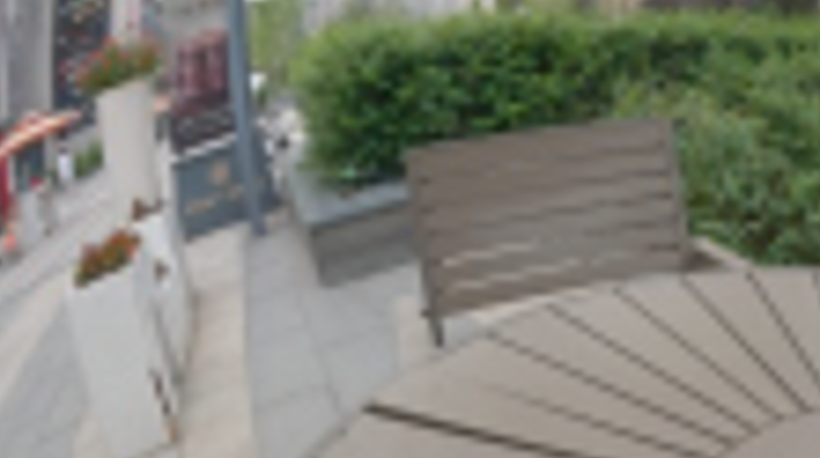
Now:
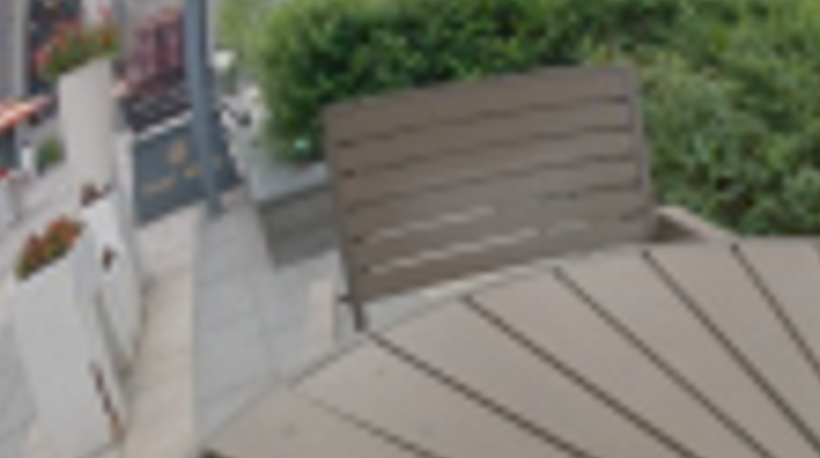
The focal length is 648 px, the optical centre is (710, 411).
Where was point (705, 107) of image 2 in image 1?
[733, 144]
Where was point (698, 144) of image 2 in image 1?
[727, 179]
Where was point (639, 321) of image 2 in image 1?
[679, 326]
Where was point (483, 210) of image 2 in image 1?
[543, 241]
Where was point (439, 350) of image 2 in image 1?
[538, 343]
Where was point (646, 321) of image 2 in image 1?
[684, 326]
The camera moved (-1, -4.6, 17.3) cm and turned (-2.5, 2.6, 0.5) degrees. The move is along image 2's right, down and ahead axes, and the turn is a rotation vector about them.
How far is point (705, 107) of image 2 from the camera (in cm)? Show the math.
In image 1: (733, 144)
Lens distortion: too large to triangulate
Depth ≈ 223.1 cm
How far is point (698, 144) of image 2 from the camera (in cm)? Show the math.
In image 1: (727, 179)
Lens distortion: too large to triangulate
Depth ≈ 228.5 cm
